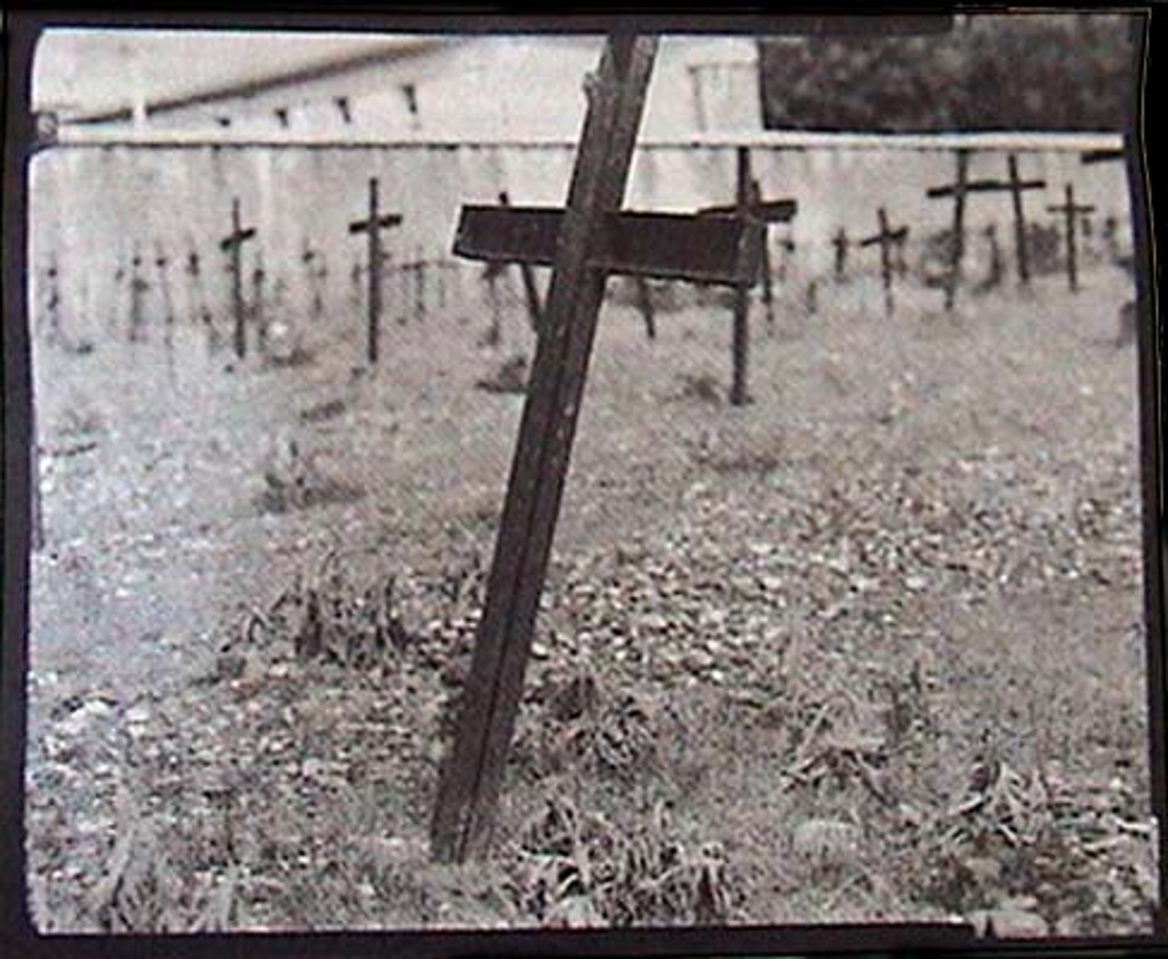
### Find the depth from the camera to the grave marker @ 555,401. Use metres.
4.24 metres

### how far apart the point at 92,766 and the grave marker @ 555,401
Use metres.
0.80 metres

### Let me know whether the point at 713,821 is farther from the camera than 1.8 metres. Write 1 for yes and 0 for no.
1

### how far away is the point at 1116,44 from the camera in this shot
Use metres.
4.32 metres

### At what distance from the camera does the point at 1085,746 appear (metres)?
4.26 metres

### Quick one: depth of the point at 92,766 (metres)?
4.16 metres

